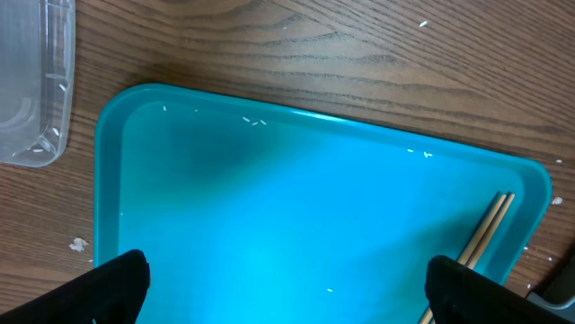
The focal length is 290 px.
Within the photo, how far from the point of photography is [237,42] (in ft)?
0.72

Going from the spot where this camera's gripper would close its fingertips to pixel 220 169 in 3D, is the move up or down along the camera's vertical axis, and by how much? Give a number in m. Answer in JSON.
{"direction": "up", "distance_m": 0.028}

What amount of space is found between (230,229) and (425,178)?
18.9 cm

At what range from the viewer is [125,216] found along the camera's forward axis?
25.7 cm

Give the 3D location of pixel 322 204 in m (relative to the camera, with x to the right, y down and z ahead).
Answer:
(0.032, 0.039, 0.273)

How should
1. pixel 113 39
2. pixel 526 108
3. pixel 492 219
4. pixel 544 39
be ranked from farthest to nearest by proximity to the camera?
pixel 492 219 → pixel 526 108 → pixel 544 39 → pixel 113 39

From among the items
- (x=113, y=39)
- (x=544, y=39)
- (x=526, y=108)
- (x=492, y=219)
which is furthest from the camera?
(x=492, y=219)

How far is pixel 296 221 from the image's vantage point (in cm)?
27.7

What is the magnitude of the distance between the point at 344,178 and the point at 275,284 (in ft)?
0.44

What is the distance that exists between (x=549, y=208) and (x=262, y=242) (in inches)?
11.91

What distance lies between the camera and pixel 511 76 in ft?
0.82

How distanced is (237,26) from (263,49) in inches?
0.98

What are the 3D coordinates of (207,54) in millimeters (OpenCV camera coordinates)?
(-61, -82, 220)

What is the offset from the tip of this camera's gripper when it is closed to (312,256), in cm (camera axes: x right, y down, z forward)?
(2.5, 5.9, 19.7)

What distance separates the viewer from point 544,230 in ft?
1.03

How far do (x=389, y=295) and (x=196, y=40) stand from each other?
12.46 inches

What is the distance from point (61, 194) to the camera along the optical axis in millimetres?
246

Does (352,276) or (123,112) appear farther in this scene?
(352,276)

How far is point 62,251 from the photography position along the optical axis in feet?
0.87

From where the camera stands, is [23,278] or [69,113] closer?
[69,113]

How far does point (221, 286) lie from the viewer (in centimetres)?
29.5

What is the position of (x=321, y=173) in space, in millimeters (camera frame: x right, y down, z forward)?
(29, 9, 262)

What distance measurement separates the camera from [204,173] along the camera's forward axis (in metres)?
0.25

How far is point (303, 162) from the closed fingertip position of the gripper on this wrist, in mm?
166

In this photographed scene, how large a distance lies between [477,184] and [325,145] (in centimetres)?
16.0

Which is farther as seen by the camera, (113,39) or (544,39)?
(544,39)

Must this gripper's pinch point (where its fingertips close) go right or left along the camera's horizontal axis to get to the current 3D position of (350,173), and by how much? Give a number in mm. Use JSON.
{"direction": "right", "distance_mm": 57}
